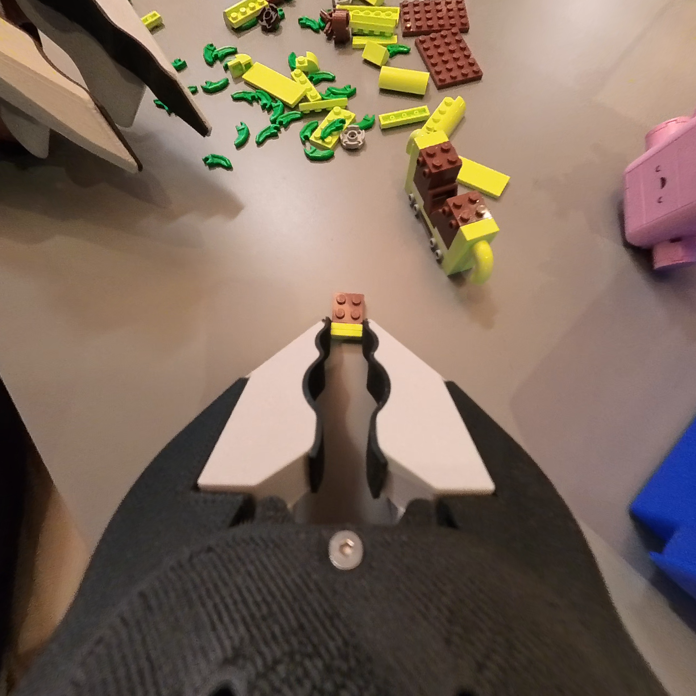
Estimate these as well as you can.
[request] how far away is the spot at (x=56, y=421) from the camera in this shot
(a) 85 mm
(b) 148 mm
[reply] b
[request] Between the spot at (x=657, y=578) and the spot at (x=661, y=274), which is nearer the lens?
(a) the spot at (x=657, y=578)
(b) the spot at (x=661, y=274)
[reply] a
[request] How far is the spot at (x=343, y=467) from me, looking through this camera?
(a) 66 mm
(b) 96 mm
(c) 138 mm
[reply] c
[request] does the spot at (x=331, y=103) sit further than 100 mm away from the lens
(a) No
(b) Yes
[reply] b
[request] Please report the distance between the lens and the spot at (x=5, y=107).
(a) 68 mm
(b) 35 mm
(c) 132 mm
[reply] c
